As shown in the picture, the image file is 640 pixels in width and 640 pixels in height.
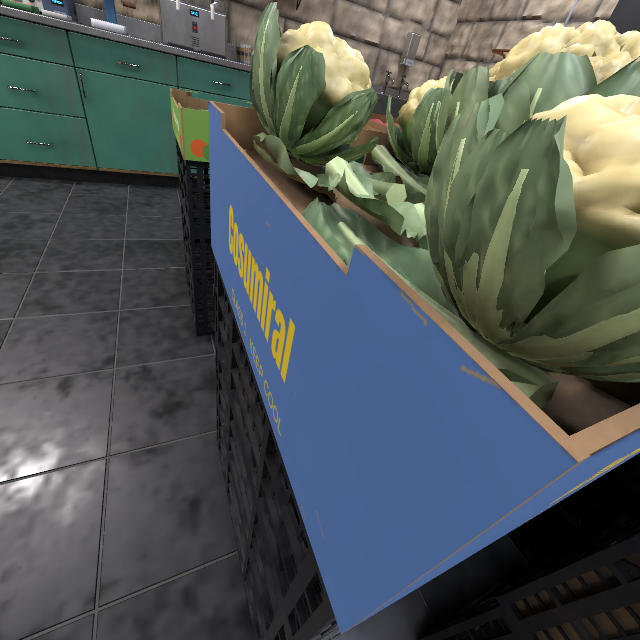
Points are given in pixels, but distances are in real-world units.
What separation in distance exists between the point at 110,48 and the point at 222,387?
2.351 metres

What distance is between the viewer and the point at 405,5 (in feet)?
9.266

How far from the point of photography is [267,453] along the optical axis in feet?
1.176

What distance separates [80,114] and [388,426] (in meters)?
2.758

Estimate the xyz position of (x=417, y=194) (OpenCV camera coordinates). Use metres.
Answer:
(0.135, -0.173, 0.431)

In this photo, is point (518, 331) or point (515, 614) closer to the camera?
point (518, 331)

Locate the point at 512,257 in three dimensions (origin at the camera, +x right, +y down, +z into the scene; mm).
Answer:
(56, -18, 91)

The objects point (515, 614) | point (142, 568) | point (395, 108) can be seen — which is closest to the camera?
point (515, 614)

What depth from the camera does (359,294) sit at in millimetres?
138

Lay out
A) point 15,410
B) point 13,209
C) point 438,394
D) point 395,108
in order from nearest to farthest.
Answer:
point 438,394 < point 15,410 < point 13,209 < point 395,108

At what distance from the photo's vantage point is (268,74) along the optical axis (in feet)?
1.094

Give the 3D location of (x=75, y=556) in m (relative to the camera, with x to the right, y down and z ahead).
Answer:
(-0.529, 0.512, 0.675)

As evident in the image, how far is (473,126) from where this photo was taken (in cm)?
10.3

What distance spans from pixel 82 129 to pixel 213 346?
191.3cm

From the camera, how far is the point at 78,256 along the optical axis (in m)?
1.528

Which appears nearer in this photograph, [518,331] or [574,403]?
[518,331]

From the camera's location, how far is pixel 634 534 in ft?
1.043

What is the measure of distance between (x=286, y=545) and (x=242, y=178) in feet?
1.286

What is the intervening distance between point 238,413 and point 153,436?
0.552 meters

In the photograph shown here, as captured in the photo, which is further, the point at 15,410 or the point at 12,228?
the point at 12,228

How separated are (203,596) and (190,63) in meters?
2.702

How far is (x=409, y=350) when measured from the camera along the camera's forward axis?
11.2 cm

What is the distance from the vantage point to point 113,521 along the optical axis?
2.412ft
